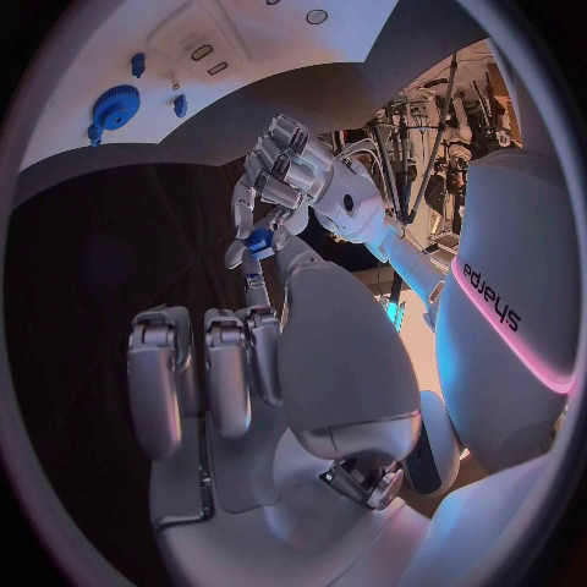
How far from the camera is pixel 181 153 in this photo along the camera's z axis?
1.067 ft

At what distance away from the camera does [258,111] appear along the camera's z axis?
27.7 cm

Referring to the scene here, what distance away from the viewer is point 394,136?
0.571 meters

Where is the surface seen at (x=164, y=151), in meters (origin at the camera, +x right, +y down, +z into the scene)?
(-0.293, -0.265, 0.262)

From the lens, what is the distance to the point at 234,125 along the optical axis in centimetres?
30.6

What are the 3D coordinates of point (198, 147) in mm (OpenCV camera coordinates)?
(-251, -321, 345)

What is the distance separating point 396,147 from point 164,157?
941 mm

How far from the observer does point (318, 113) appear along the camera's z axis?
340 millimetres

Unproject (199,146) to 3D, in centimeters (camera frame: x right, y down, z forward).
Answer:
(-24.5, -32.0, 34.0)

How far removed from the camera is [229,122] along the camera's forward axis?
0.934 ft

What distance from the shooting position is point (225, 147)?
17.11 inches

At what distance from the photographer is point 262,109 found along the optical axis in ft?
0.888

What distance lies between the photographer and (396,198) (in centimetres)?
53.8
